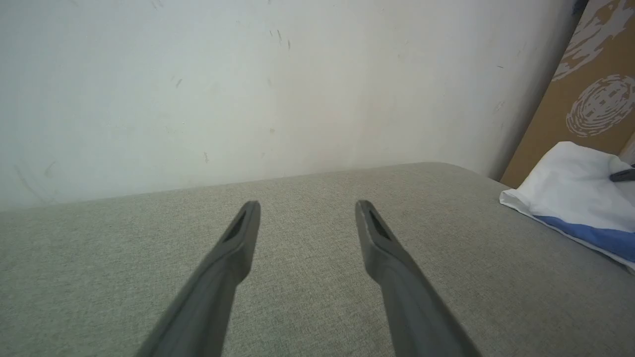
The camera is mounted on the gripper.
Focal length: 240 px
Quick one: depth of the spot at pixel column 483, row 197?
approx. 40.1 cm
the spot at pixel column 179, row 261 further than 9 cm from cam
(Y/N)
Y
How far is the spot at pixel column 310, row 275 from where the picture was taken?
approx. 19.9 cm
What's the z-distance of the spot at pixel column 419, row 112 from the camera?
approx. 63.9 cm
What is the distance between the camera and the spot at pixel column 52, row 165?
approx. 34.6 cm
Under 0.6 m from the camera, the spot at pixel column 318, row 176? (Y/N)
Y
